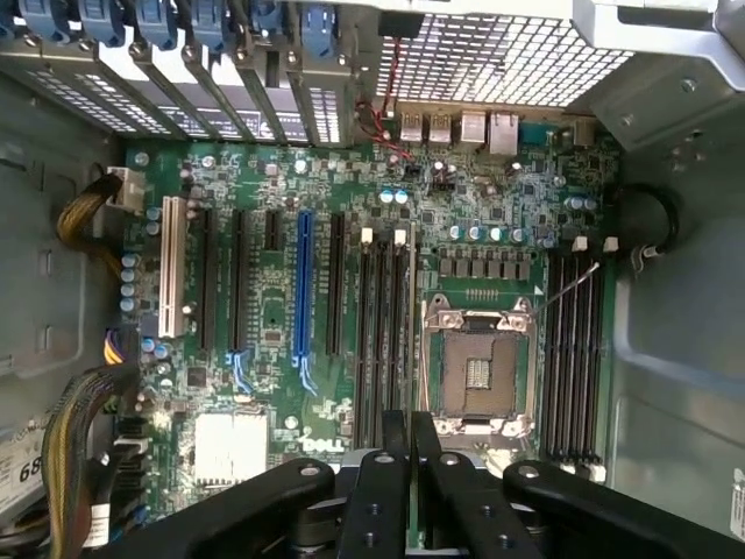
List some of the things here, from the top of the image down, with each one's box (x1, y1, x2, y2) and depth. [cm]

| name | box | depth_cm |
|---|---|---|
| blue plastic clip | [135, 0, 177, 51] | 16.8 |
| blue plastic clip | [191, 0, 235, 54] | 17.0 |
| blue plastic clip | [301, 5, 338, 58] | 17.2 |
| green motherboard | [122, 123, 619, 519] | 29.6 |
| white PCI slot | [158, 197, 187, 338] | 27.6 |
| black PCIe slot | [197, 208, 219, 351] | 28.7 |
| blue PCIe slot | [292, 210, 318, 395] | 28.7 |
| black PCIe slot | [228, 210, 249, 352] | 29.1 |
| black RAM slot | [264, 210, 283, 252] | 28.6 |
| black PCIe slot | [326, 213, 345, 355] | 28.9 |
| black PCIe slot | [369, 241, 389, 446] | 29.1 |
| black PCIe slot | [353, 247, 372, 448] | 29.7 |
| black PCIe slot | [385, 247, 407, 410] | 29.2 |
| black RAM slot | [540, 253, 562, 459] | 30.3 |
| black PCIe slot | [570, 256, 593, 460] | 30.4 |
| black PCIe slot | [584, 270, 604, 460] | 30.2 |

